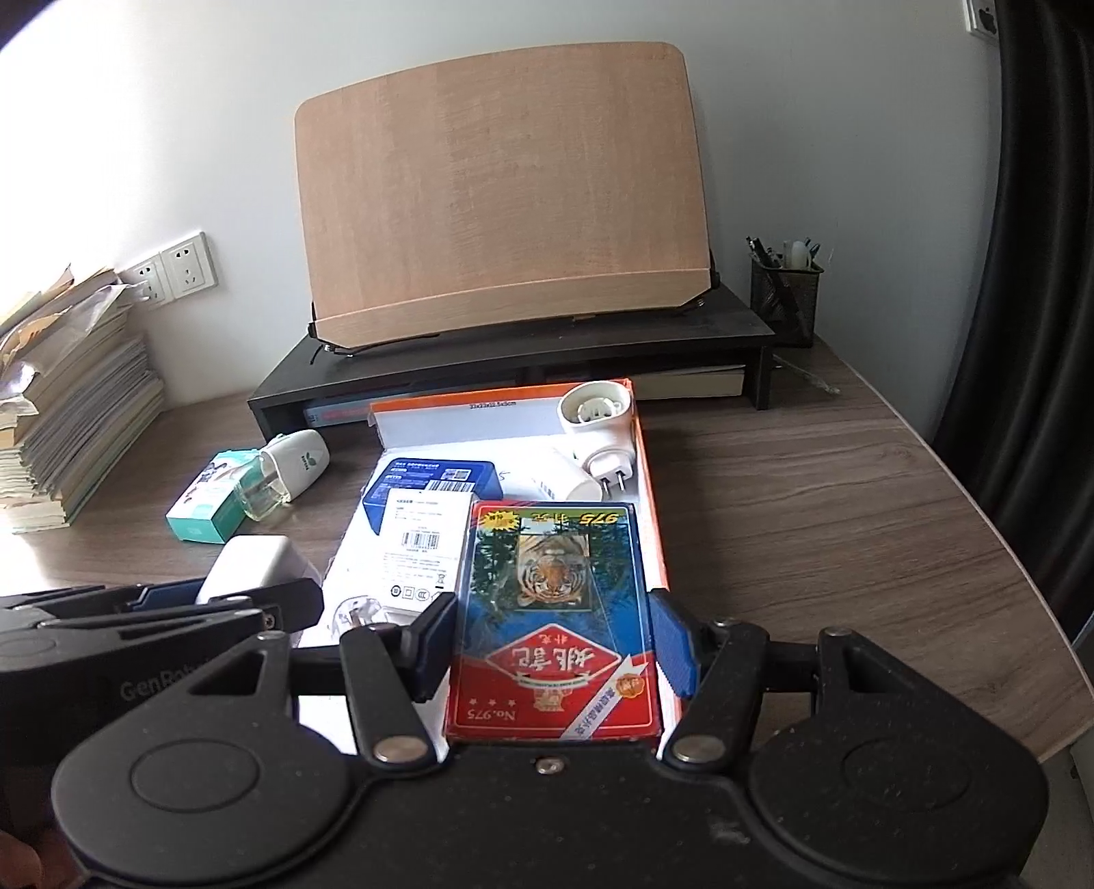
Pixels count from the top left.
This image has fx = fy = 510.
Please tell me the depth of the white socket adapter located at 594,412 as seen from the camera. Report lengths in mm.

Approx. 396 millimeters.

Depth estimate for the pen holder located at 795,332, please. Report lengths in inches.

Approx. 21.3 inches.

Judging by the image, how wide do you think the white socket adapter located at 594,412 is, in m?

Approx. 0.046 meters.

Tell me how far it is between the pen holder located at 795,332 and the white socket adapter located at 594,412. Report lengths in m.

Approx. 0.322 meters.

